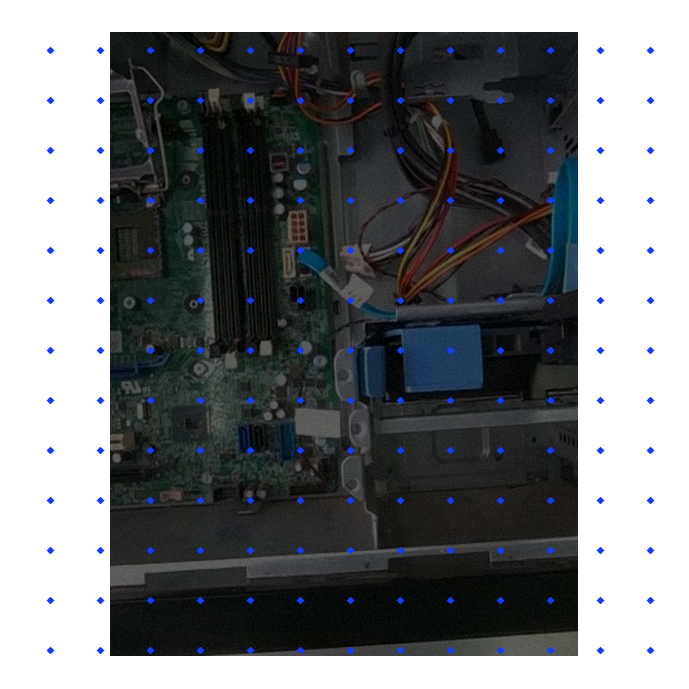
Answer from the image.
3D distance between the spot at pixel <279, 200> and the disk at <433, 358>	180 mm
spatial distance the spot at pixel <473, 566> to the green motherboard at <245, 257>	219 mm
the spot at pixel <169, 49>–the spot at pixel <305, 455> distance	264 mm
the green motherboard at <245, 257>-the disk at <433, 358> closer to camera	The disk
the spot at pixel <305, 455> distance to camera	306 mm
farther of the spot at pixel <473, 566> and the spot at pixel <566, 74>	The spot at pixel <566, 74>
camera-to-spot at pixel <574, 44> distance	283 mm
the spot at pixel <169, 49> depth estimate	327 mm
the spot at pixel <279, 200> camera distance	309 mm
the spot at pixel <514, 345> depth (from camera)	171 mm
